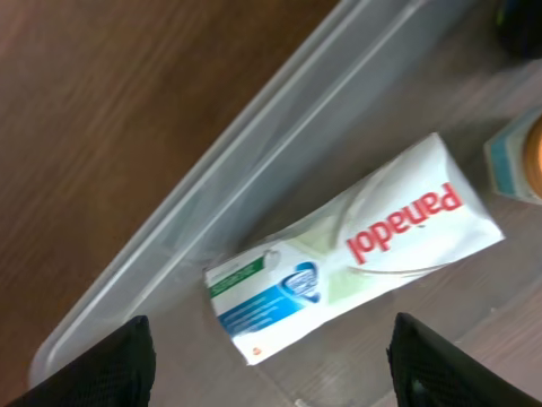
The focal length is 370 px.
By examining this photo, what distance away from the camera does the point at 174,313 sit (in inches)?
8.72

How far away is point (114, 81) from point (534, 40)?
0.219 metres

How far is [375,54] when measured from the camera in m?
0.182

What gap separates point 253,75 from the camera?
20.1 centimetres

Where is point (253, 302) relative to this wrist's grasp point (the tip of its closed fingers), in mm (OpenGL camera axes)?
(-8, -9, -66)

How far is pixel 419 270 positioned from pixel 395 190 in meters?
0.035

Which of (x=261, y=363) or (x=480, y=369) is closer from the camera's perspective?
(x=480, y=369)

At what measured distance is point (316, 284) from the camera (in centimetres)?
15.6

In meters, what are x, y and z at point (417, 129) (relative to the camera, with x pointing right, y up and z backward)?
(0.071, 0.036, -0.178)

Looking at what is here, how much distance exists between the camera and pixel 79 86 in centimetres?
23.4

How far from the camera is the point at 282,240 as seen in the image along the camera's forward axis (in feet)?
0.541

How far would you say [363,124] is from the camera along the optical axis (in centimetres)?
18.5

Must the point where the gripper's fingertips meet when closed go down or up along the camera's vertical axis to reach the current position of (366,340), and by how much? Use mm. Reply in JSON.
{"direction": "down", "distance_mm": 38}

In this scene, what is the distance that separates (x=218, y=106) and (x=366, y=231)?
0.363 feet

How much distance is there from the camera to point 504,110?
0.547 feet

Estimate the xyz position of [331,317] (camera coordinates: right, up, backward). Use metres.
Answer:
(0.026, -0.049, -0.158)

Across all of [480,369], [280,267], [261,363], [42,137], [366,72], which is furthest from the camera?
[42,137]

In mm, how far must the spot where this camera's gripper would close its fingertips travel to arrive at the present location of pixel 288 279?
64

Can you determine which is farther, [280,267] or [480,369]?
[280,267]

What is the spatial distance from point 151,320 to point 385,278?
0.484ft

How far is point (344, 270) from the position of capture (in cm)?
15.4

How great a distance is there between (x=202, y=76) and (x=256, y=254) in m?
0.109

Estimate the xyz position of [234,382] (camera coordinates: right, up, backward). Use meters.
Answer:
(-0.021, -0.104, -0.213)

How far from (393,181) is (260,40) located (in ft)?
0.357

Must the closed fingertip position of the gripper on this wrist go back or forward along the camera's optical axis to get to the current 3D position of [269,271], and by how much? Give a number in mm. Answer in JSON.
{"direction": "forward", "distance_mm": 66}

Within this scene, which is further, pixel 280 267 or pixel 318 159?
pixel 318 159

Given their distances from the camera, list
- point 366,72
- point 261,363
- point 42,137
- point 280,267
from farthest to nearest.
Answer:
point 42,137
point 261,363
point 366,72
point 280,267
